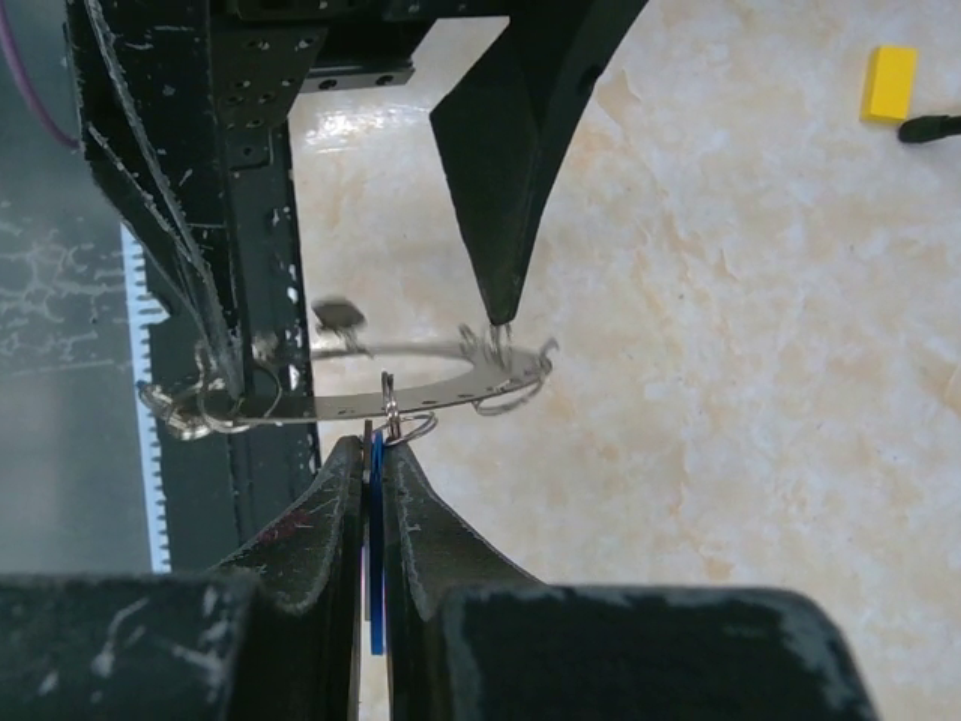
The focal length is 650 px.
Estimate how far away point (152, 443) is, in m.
0.48
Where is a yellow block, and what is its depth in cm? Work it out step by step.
Pixel: (891, 71)
Edges: (883, 123), (894, 47)
Size in the image = sqrt((894 - 883)^2 + (123 - 47)^2) = 77 px
True size: about 5.3 cm
Distance from the camera = focal length * true size / size in the image = 650 * 5.3 / 77 = 44.7 cm
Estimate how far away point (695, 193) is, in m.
0.47
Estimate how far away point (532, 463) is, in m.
0.47
